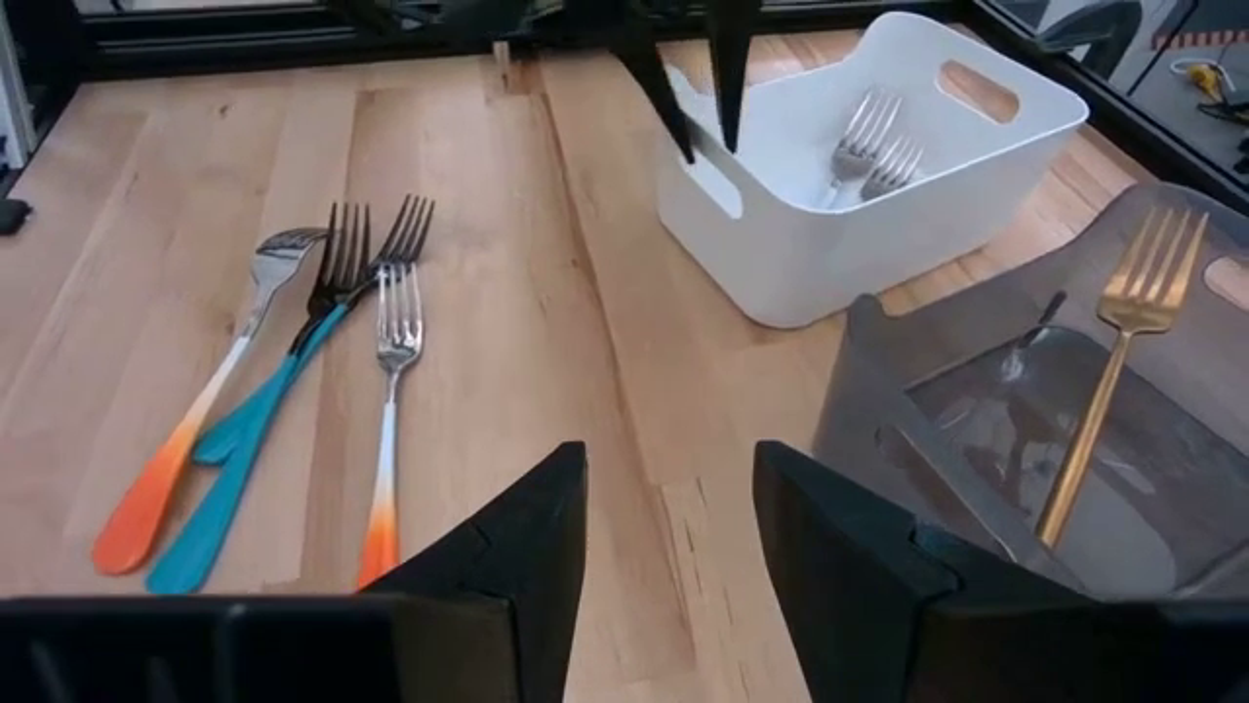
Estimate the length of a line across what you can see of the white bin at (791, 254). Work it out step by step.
Physical size ≈ 22.4 cm
Edges: (659, 215), (1086, 110)
Size in the image = sqrt((1086 - 659)^2 + (215 - 110)^2) = 440 px
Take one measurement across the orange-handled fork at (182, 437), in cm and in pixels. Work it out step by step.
Physical size ≈ 18.5 cm
Edges: (107, 574), (298, 229)
Size in the image = sqrt((298 - 107)^2 + (574 - 229)^2) = 394 px
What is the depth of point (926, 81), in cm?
38.2
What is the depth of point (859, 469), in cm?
23.2
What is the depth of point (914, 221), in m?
0.296
